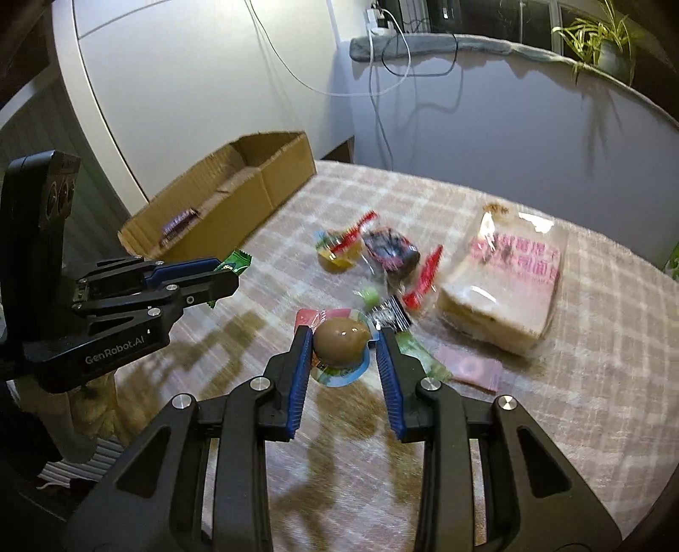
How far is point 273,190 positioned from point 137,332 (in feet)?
0.778

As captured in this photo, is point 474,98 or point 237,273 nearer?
point 237,273

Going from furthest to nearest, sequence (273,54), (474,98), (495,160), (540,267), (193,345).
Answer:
1. (495,160)
2. (474,98)
3. (273,54)
4. (193,345)
5. (540,267)

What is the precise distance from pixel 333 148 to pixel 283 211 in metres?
0.501

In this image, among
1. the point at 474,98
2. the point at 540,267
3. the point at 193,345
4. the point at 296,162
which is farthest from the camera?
the point at 474,98

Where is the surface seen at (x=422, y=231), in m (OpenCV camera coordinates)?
(0.078, -0.036, 0.244)

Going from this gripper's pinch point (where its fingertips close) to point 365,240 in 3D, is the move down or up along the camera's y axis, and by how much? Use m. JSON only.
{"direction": "up", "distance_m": 0.058}

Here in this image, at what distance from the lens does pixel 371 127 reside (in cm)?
71.7

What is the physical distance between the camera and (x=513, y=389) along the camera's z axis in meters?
0.133

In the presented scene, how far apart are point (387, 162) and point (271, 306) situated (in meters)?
0.708

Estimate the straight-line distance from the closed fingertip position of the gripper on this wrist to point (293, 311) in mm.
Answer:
90

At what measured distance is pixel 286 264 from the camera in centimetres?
24.7

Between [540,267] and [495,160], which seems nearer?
[540,267]

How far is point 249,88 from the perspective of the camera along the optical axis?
0.420 metres

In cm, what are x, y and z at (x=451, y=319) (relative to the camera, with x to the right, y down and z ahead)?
(7.3, 3.4, 16.1)

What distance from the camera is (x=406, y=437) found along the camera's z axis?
0.064 metres

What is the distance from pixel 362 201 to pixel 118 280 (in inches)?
9.94

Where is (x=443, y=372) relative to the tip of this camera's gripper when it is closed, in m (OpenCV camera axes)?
(0.064, 0.030, 0.020)

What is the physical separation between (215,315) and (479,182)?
2.351ft

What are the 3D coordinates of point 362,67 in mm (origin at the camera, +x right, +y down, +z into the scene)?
(59, -558, 569)

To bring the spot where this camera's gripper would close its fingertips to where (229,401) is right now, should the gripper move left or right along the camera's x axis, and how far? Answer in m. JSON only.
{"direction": "left", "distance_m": 0.035}

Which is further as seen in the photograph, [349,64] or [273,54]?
[349,64]

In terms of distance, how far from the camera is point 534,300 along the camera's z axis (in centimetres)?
13.7

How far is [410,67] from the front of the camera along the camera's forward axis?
50.6 cm

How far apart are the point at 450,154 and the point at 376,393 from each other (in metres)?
0.685

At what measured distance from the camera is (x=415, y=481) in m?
0.110

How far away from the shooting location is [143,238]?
11.69 inches
